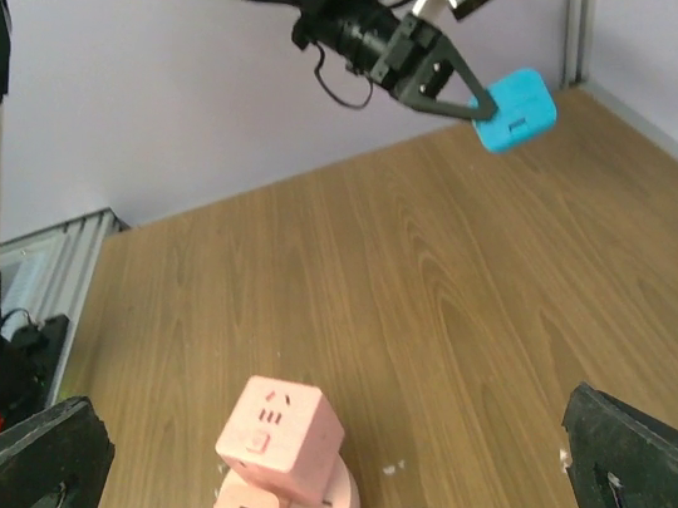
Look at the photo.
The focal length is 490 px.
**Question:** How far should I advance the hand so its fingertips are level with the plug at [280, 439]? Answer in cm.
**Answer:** Roughly 15.7 cm.

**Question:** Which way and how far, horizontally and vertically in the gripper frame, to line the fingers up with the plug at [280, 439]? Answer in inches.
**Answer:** 1.4 in left / 6.8 in down.

